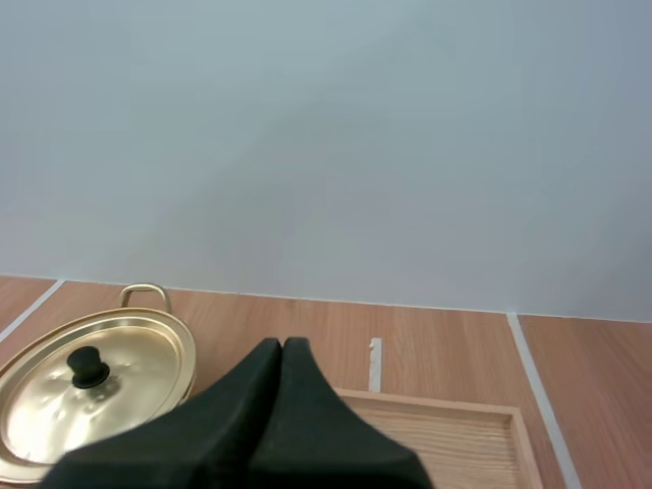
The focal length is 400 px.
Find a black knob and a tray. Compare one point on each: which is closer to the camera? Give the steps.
Black knob: pixel (89, 366), depth ~ 30.8 cm
Tray: pixel (439, 404), depth ~ 35.5 cm
Compare the depths: 30.8 < 35.5
Closer to the camera: black knob
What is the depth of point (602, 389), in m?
0.392
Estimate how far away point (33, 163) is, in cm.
44.6
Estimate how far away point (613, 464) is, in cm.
33.2
